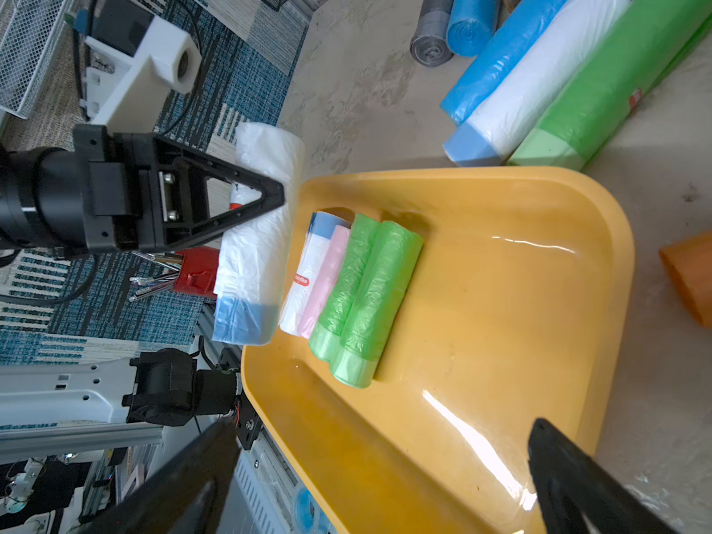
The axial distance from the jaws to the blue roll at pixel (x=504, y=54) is 23.9 centimeters.
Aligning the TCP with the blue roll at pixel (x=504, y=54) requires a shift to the right.
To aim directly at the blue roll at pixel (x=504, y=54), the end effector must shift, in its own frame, up.
